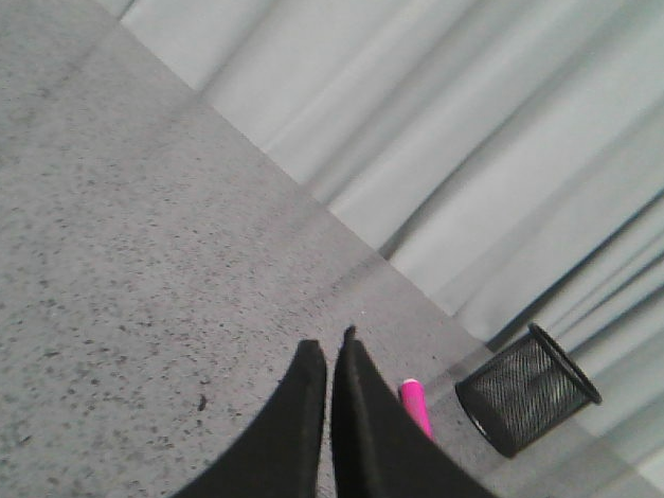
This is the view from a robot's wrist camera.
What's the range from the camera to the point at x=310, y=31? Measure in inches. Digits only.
21.9

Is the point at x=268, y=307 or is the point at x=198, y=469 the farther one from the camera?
point at x=268, y=307

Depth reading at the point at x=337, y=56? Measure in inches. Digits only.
22.1

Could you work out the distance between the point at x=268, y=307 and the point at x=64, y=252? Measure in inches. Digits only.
5.5

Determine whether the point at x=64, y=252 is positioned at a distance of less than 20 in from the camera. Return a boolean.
true

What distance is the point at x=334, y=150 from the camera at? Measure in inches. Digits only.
23.5

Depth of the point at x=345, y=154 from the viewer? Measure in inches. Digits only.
24.5

